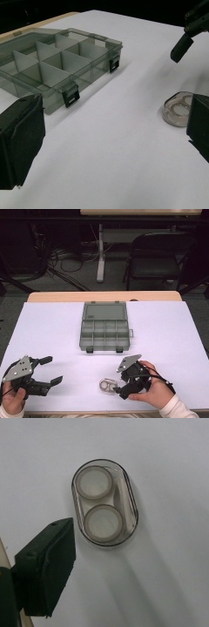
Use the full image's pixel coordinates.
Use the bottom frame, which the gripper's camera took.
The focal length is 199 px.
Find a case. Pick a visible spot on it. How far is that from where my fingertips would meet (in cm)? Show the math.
Where the fingertips would meet: pixel (143, 528), depth: about 11.2 cm
Case: pixel (104, 502), depth: about 13.8 cm
Forward = object depth - fingertip depth = 13.8 - 11.2 = 2.6 cm
Right of the fingertips: about -2.5 cm
Down from the fingertips: about -1.7 cm
Total distance = sqrt(forward^2 + right^2 + down^2) = sqrt(2.6^2 + (-2.5)^2 + (-1.7)^2) = 4.0 cm
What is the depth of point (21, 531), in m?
0.15
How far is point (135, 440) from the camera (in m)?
0.17
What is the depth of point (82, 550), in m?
0.14
